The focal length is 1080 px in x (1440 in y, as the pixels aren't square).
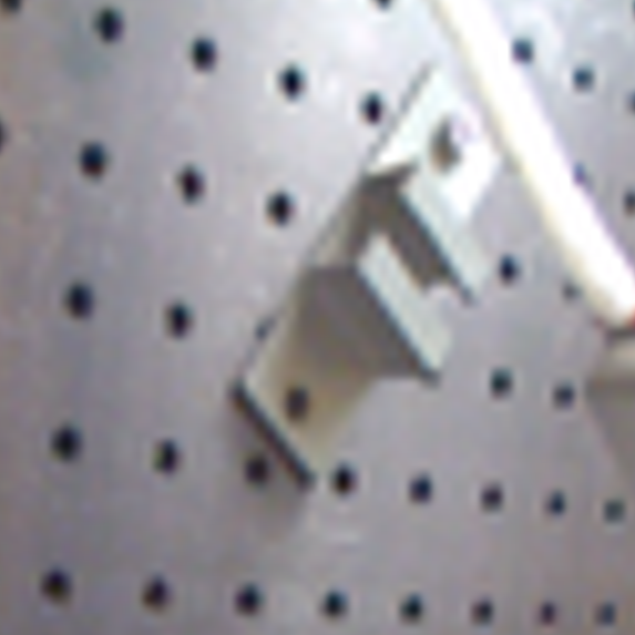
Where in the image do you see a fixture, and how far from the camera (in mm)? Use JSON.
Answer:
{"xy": [384, 281], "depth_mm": 247}

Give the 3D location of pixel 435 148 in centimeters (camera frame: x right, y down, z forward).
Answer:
(3.1, -3.4, 28.6)

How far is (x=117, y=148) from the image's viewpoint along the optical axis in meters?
0.25

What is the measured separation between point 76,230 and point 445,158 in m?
0.10

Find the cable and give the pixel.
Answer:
[486, 46]

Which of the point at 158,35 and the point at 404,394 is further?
the point at 404,394

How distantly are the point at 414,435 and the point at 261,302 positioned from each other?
5.2cm

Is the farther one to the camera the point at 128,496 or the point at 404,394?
the point at 404,394

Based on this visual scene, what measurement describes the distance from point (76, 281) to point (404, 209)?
0.08 metres

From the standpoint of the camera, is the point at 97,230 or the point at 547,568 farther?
the point at 547,568

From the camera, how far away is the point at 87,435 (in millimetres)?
241

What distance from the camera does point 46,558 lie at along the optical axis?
0.23 metres

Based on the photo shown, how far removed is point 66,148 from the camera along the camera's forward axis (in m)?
0.24

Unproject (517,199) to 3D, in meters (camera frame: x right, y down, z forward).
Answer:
(0.057, -0.026, 0.305)

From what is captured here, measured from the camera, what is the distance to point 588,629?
315mm

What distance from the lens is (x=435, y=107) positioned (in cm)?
28.5

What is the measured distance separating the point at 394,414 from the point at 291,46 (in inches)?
3.02

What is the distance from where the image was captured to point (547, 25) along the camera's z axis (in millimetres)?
311

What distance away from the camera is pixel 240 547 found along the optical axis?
0.26 meters
